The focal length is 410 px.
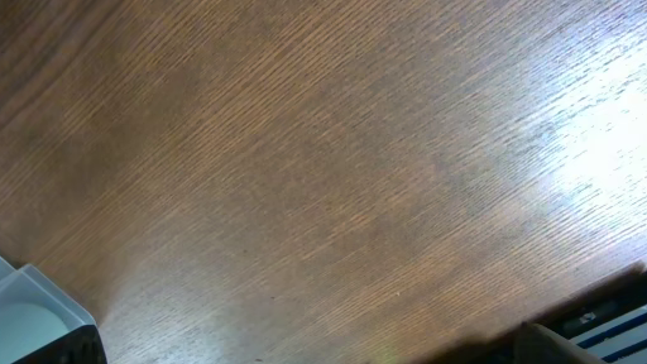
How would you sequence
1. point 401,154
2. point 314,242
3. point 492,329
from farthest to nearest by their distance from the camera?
point 492,329, point 314,242, point 401,154

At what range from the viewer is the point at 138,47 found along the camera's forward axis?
22.3 cm

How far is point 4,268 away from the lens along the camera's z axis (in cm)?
28.0

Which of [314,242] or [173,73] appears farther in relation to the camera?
[314,242]

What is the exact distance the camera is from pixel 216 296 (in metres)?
0.283

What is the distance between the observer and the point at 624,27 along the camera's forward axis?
215 millimetres

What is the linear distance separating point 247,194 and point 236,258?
4.8 cm

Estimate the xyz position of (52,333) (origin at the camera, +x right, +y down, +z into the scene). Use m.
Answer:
(-0.211, 0.117, 0.300)

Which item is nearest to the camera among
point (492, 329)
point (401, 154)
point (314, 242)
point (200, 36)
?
point (200, 36)

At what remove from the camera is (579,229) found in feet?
0.840

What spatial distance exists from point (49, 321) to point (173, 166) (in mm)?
172

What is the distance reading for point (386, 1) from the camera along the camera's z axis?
213 millimetres

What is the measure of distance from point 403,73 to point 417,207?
0.080m

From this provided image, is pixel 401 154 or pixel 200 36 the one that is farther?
pixel 401 154

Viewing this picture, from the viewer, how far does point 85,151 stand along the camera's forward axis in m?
0.246

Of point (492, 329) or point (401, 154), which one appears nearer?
point (401, 154)

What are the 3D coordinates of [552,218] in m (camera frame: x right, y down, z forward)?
(0.138, 0.022, 0.254)

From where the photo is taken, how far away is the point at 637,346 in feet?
0.869

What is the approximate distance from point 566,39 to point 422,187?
0.343ft

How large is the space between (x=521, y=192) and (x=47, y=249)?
12.36 inches

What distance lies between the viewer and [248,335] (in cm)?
29.5

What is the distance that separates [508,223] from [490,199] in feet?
0.067

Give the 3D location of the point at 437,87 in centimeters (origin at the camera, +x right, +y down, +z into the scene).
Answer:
(6.1, -5.1, 22.8)
